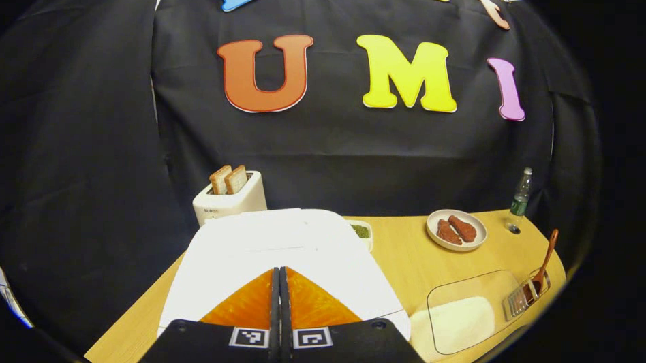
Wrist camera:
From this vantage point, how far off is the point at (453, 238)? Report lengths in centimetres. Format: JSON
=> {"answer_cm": 49.3}
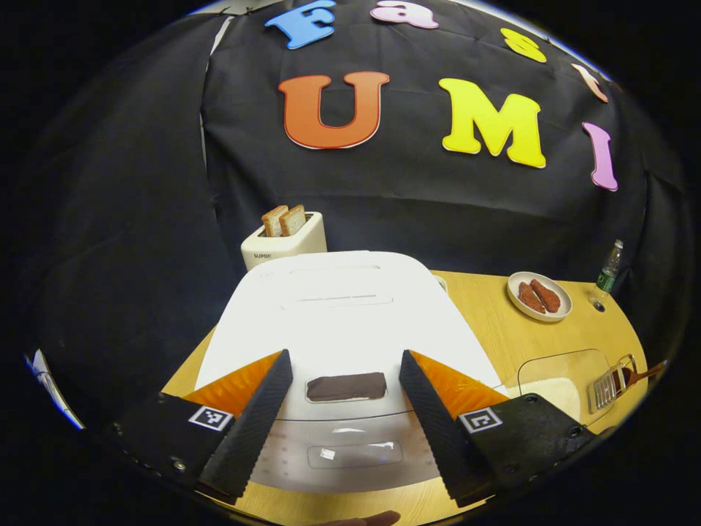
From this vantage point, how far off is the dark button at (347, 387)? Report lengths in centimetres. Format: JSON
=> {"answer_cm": 12.9}
